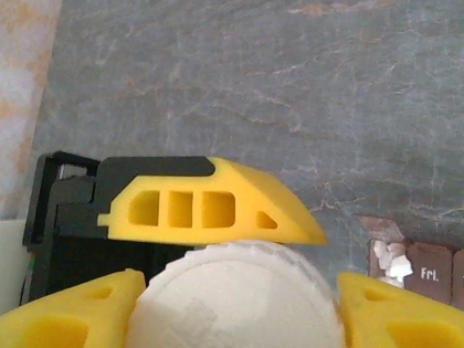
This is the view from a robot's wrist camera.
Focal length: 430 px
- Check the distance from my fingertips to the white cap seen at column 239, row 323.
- I estimate 18 millimetres.
